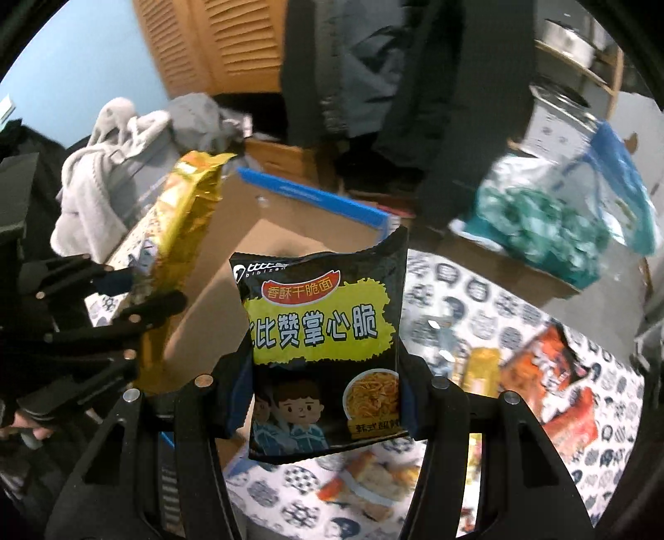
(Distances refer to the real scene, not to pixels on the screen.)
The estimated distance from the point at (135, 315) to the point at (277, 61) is 685 millimetres.
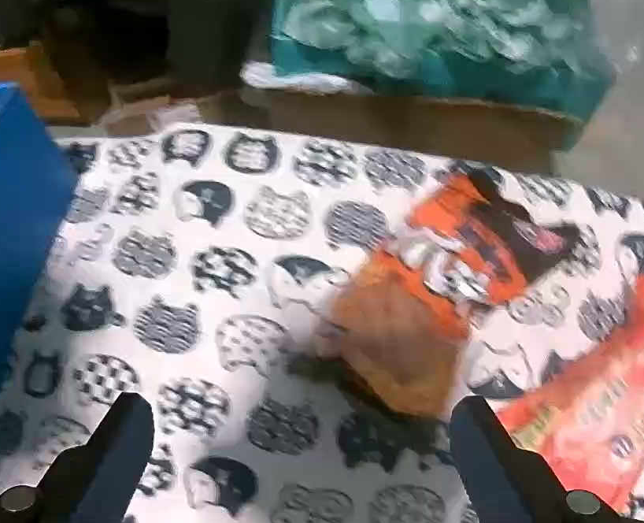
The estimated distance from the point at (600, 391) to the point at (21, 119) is 383 millimetres.
